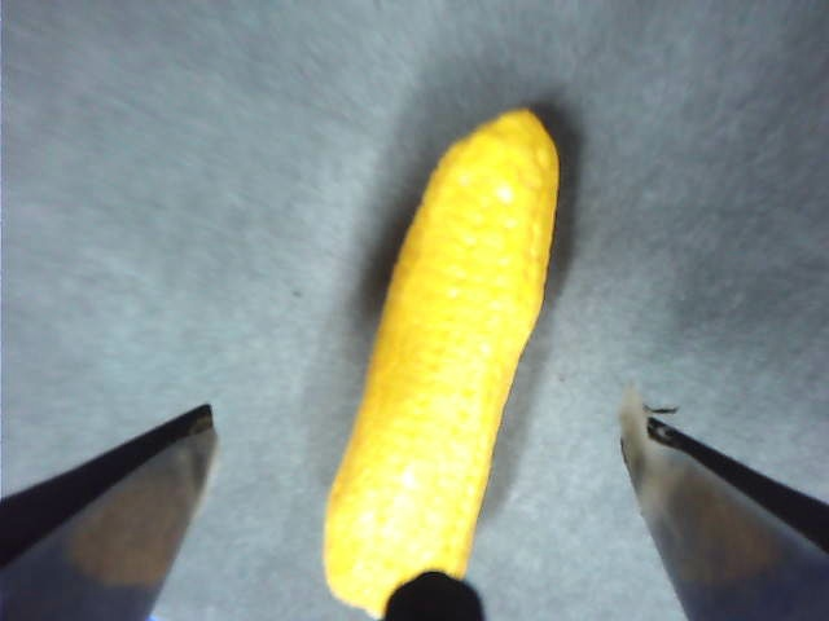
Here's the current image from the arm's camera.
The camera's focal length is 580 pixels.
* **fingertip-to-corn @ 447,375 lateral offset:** Right 0.6 centimetres
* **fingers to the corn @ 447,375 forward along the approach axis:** 0.8 centimetres
